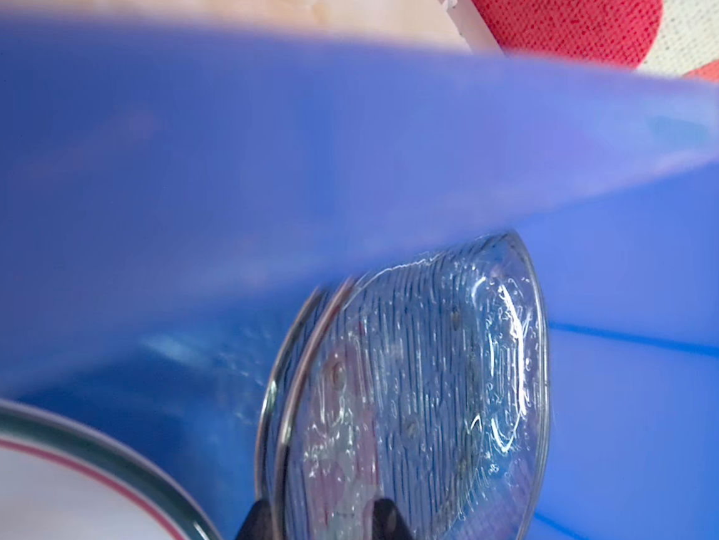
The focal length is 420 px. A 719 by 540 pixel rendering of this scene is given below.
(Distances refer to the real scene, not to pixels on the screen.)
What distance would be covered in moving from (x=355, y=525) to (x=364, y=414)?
3.3 cm

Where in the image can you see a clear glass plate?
[435, 397]

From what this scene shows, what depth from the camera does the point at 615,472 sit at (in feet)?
0.610

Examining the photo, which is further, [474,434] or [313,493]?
[474,434]

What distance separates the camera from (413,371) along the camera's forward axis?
15.5cm

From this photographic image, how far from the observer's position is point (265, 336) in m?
0.122

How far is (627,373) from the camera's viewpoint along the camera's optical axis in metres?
0.175

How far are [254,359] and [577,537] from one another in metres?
0.180

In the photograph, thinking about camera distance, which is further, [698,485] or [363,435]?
[698,485]

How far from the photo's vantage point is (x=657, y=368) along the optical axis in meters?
0.167

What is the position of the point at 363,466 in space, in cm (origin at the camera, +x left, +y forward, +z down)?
(-0.1, 13.9, 6.1)

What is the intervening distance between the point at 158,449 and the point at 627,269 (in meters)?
0.170

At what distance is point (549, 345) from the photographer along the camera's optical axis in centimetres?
19.0

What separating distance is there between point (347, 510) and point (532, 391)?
0.099m

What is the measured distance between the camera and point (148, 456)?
103mm

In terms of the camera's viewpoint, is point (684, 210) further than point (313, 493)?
Yes

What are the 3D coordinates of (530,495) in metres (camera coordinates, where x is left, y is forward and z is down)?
(-0.074, 0.189, 0.092)

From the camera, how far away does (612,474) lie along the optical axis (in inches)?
7.34
